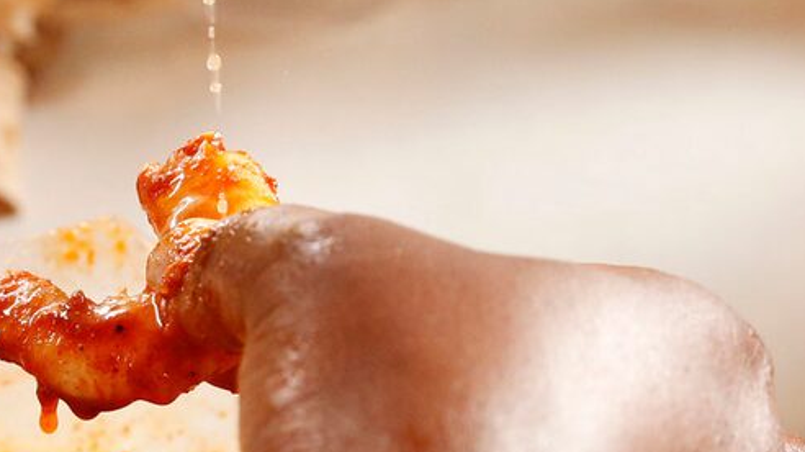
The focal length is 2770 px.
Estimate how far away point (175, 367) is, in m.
0.440
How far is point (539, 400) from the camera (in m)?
0.390
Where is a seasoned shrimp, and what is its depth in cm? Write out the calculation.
Location: (131, 323)
Opposite edges: (40, 402), (252, 159)
Size in pixels = √((252 − 40)² + (402 − 159)²) = 322 px
True size ≈ 5.2 cm
Depth = focal length × true size ÷ size in pixels = 2770 × 5.2 ÷ 322 = 44.7 cm
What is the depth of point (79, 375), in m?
0.445
